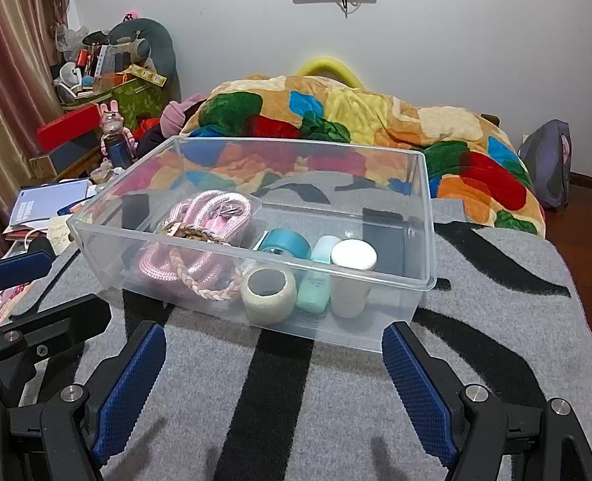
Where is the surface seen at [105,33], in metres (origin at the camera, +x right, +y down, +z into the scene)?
(-1.157, -1.309, 1.467)

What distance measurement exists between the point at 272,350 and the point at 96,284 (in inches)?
7.04

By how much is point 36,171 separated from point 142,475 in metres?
1.320

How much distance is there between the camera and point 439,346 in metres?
0.198

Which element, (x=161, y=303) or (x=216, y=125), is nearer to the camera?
(x=161, y=303)

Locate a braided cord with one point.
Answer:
(204,286)

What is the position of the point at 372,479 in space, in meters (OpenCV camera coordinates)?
(0.043, 0.126, 0.135)

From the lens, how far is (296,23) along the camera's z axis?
1.398 m

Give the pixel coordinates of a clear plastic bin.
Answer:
[427,231]

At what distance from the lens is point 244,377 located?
190 mm

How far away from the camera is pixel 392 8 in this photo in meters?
1.232

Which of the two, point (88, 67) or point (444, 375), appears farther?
point (88, 67)

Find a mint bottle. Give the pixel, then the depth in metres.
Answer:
(317, 286), 0.173 metres

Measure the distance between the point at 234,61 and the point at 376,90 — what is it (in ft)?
2.602

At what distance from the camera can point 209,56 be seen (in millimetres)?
1590

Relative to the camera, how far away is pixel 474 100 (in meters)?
1.422

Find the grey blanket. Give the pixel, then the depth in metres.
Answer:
[330, 447], 0.153 metres

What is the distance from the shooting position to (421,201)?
8.39 inches

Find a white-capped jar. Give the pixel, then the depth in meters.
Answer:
[350, 285], 0.165 meters

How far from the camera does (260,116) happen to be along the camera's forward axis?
2.412ft

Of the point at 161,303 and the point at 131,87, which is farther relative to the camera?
the point at 131,87

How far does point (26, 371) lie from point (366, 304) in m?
0.163

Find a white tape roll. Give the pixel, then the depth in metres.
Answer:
(268,288), 0.186 metres
